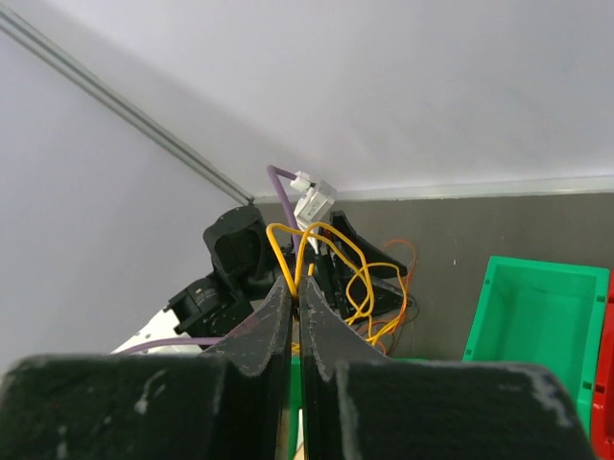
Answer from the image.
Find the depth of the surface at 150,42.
610 millimeters.
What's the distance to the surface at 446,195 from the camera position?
659 millimeters.
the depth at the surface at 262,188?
987 millimeters.
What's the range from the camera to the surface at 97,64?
723 millimeters.
